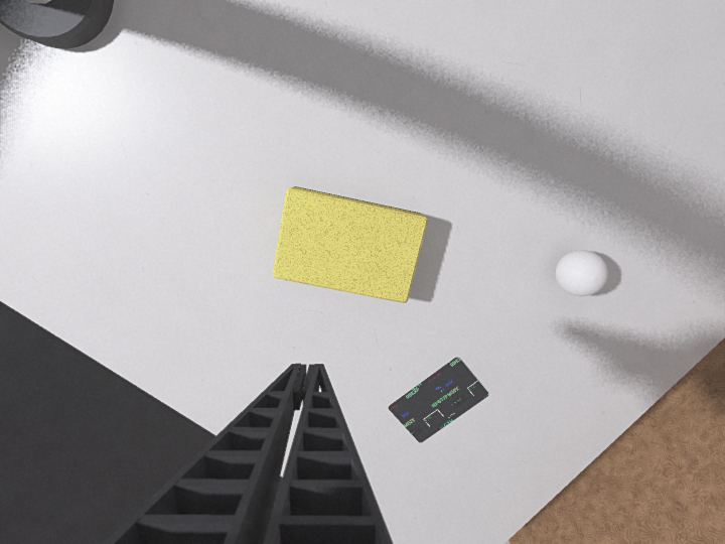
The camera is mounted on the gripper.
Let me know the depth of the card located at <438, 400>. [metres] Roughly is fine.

The camera is 0.41 metres from the card located at <438, 400>.

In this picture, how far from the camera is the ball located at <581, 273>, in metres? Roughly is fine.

The depth is 0.34 metres.

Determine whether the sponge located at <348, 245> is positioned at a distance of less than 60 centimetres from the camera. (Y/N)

Y

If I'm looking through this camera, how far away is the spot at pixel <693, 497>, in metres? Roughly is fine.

Approximately 0.49 metres.

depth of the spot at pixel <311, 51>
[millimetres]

327 millimetres or so.

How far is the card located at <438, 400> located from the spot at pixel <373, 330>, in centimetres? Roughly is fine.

10 centimetres

